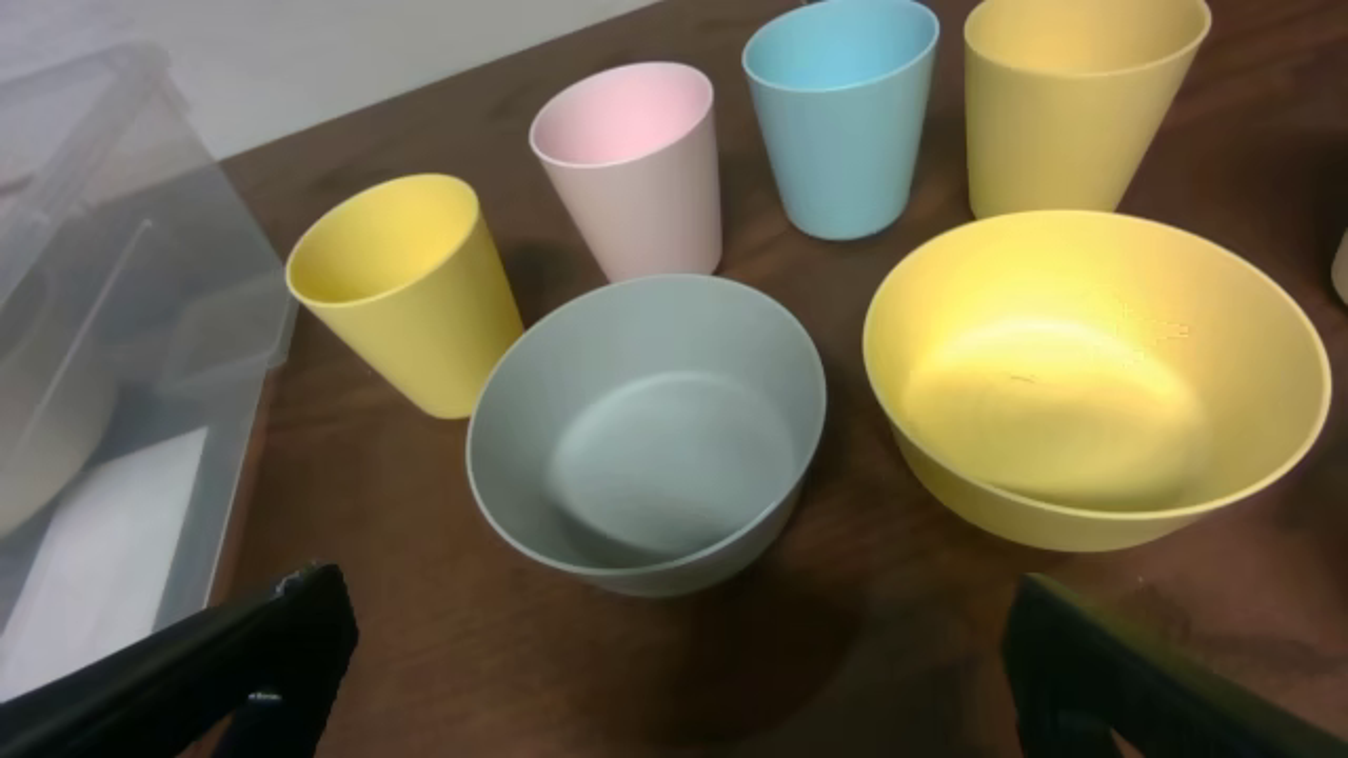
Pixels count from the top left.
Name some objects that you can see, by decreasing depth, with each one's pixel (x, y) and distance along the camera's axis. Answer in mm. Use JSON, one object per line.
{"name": "pink cup", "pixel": [628, 150], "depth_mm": 314}
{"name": "yellow cup", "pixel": [407, 272], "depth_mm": 299}
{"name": "clear plastic container", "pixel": [146, 312], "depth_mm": 274}
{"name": "gray bowl", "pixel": [651, 434], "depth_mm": 270}
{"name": "light blue cup", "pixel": [839, 89], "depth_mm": 246}
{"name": "yellow bowl", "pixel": [1056, 380], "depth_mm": 244}
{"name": "yellow cup", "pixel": [1066, 100], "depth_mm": 229}

